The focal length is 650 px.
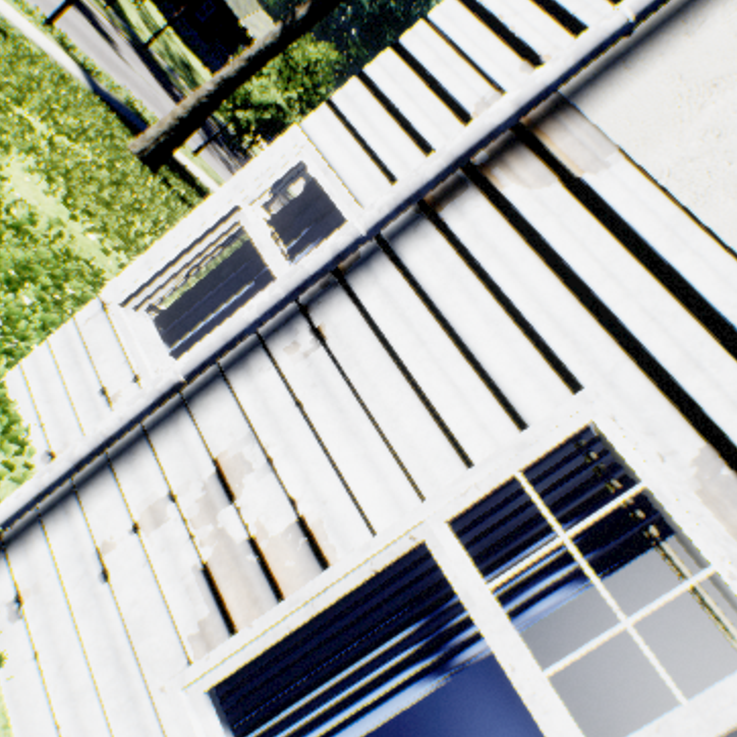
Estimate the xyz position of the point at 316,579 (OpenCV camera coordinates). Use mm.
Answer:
(-207, 798, 2537)

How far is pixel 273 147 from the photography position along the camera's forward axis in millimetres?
3780

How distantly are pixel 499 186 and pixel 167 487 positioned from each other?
6.31 ft

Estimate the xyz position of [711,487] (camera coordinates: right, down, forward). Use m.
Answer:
(1.09, 0.37, 2.17)

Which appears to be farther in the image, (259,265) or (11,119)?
(11,119)

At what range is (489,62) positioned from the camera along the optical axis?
3.42m

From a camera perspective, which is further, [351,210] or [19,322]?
[19,322]

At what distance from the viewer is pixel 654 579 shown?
36.3 ft

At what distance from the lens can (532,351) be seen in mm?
2460

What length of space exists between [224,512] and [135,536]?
466mm

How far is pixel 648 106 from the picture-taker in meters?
2.51

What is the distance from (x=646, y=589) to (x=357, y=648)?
9.84 m

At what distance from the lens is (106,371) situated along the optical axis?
3.85m

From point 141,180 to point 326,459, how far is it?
39.9 ft

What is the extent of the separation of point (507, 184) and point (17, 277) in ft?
14.4

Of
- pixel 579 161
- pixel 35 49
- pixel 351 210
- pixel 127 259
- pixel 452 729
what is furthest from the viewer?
pixel 35 49

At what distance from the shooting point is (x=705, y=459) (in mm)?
2190

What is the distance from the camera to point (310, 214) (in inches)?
154

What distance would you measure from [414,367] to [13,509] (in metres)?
1.99

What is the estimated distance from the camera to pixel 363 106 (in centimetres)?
363

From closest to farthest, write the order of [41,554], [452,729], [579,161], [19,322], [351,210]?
[579,161] < [41,554] < [351,210] < [19,322] < [452,729]

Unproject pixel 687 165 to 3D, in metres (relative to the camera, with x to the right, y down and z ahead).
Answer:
(1.16, -0.75, 2.41)

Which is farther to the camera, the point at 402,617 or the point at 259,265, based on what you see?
the point at 259,265
